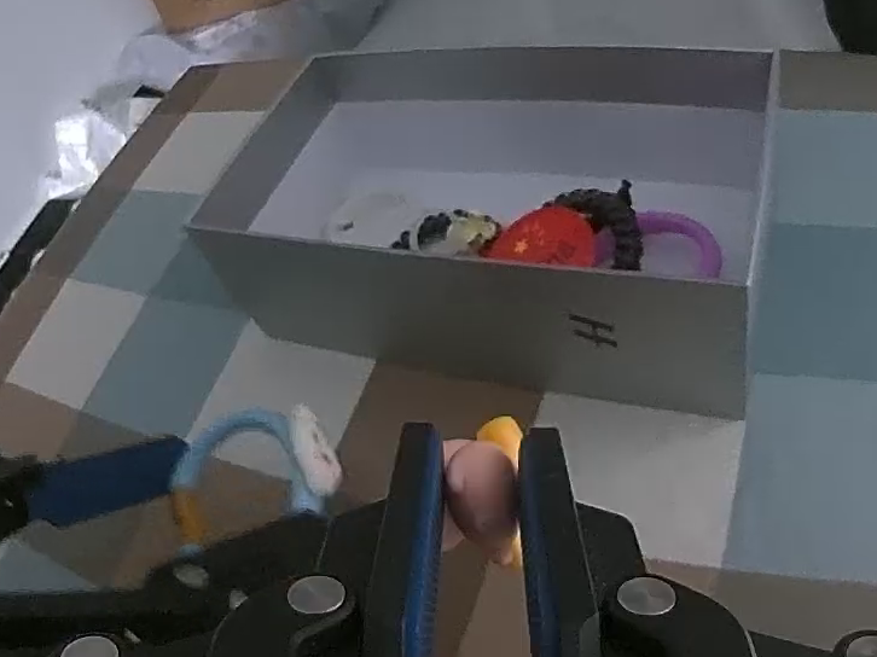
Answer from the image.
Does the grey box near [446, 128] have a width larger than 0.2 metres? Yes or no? No
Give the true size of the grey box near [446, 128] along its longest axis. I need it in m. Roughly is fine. 0.19 metres
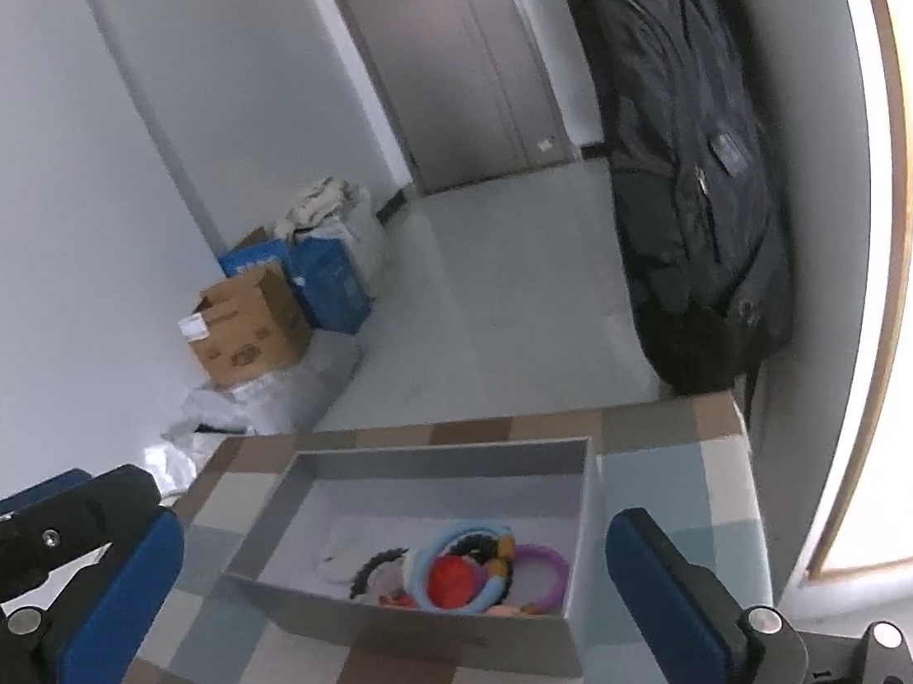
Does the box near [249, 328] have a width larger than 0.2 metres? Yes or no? Yes
